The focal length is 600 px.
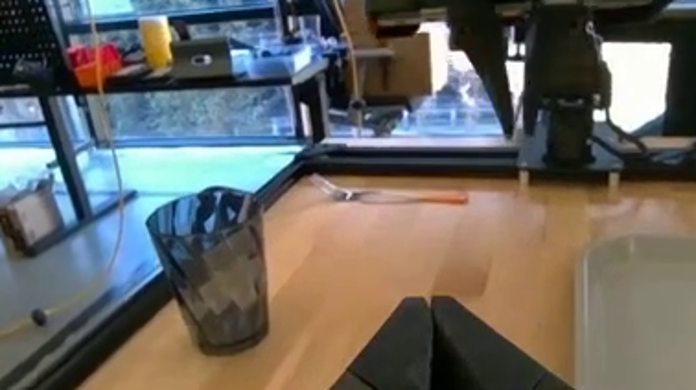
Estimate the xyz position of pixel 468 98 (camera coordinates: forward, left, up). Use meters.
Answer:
(3.074, -0.622, 0.495)

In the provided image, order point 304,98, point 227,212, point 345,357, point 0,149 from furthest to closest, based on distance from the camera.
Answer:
1. point 0,149
2. point 304,98
3. point 227,212
4. point 345,357

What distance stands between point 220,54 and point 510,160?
1572 mm

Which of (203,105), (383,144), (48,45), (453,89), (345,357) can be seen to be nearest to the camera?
(345,357)

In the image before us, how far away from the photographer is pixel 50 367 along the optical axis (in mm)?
457

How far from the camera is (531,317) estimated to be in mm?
480

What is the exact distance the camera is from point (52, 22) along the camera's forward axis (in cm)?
220.0

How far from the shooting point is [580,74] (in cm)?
68.0

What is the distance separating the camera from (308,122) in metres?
2.78

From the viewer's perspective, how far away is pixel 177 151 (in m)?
3.86

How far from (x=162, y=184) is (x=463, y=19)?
10.329ft

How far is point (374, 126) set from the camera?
3.02m

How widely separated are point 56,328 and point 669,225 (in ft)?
6.83

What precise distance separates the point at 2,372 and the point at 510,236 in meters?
1.88

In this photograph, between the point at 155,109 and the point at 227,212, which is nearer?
the point at 227,212

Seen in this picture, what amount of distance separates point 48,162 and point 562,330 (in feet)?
12.57

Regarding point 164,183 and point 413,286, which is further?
point 164,183

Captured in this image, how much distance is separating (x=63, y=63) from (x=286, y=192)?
1.81m

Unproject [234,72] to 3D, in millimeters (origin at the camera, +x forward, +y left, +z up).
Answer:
(2111, 392, 425)

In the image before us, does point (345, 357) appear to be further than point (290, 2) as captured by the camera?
No

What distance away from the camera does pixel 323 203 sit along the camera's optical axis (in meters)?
0.76

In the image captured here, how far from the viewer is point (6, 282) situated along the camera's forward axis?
8.218ft

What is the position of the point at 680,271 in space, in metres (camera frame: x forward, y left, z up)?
(0.516, -0.296, -0.068)
